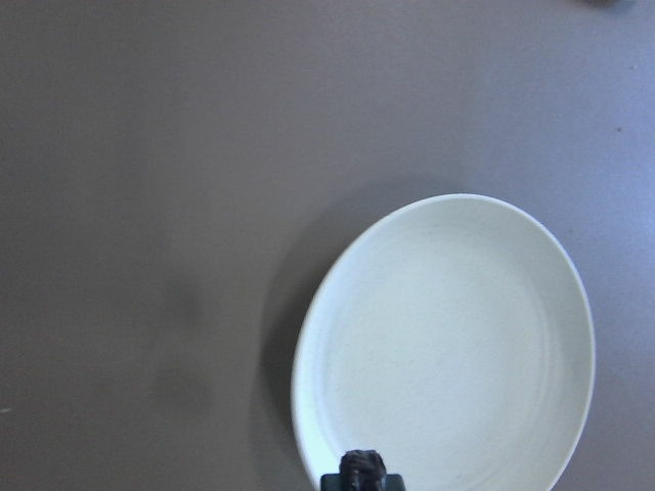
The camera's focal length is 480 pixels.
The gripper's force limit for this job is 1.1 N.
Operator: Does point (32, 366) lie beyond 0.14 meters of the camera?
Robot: yes
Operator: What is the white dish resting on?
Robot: A dark grey surface.
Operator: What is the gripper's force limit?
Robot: 1.1 N
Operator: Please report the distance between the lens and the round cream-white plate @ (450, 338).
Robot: approx. 0.290 meters
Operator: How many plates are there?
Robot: There is one plate.
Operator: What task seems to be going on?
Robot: The gripper seems to be reaching toward or moving over a white dish, but the exact task isn't clear.
